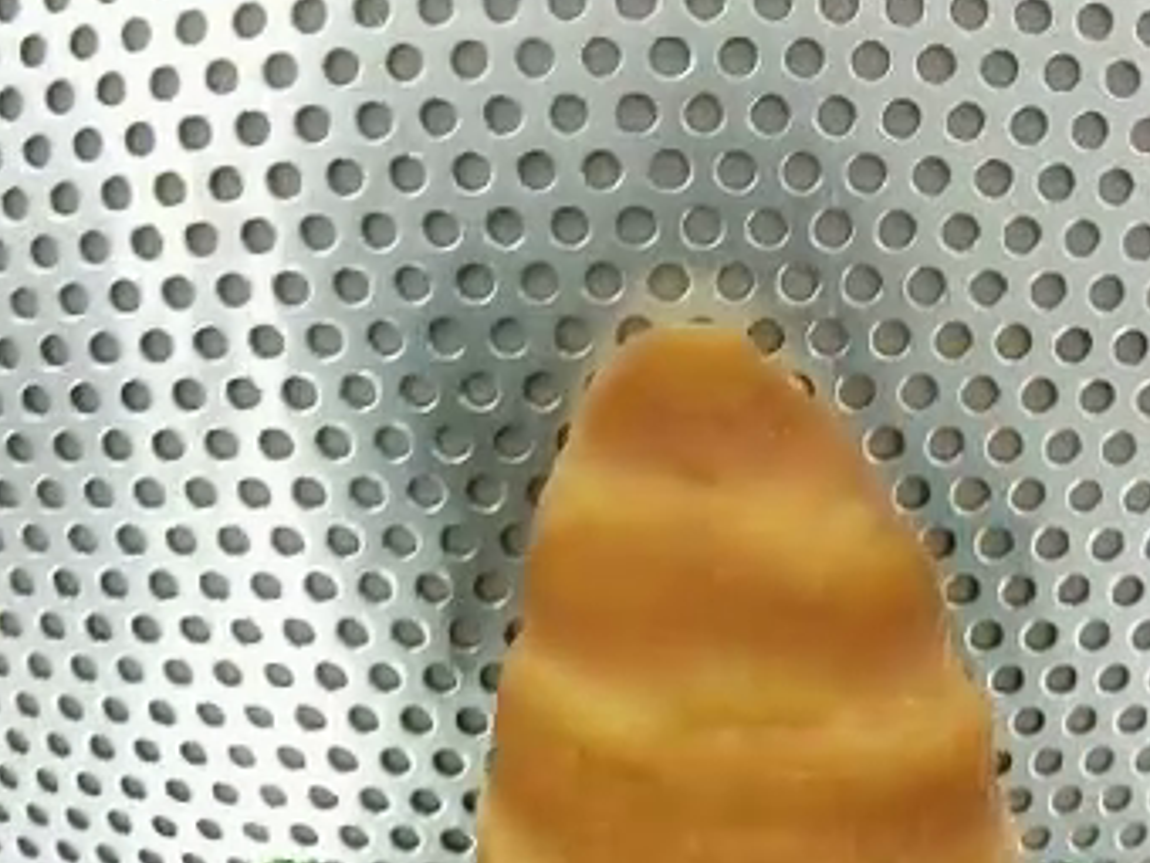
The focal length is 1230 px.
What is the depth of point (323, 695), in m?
0.173
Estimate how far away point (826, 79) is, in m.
0.142
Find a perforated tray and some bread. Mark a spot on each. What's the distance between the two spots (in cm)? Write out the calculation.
Perforated tray: pixel (143, 187), depth: about 14.7 cm
Bread: pixel (742, 837), depth: about 12.7 cm
Offset in the image plane: about 11.0 cm
Depth offset = 14.7 - 12.7 = 2.0 cm
Straight-line distance = sqrt(offset in the image plane^2 + depth offset^2) = sqrt(11.0^2 + 2.0^2) = 11.2 cm
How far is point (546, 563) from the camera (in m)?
0.137
